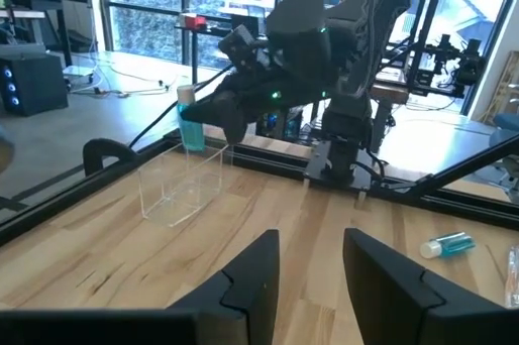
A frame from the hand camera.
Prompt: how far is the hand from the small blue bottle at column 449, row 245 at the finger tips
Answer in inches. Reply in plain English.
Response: Around 17.3 inches to the small blue bottle at column 449, row 245.

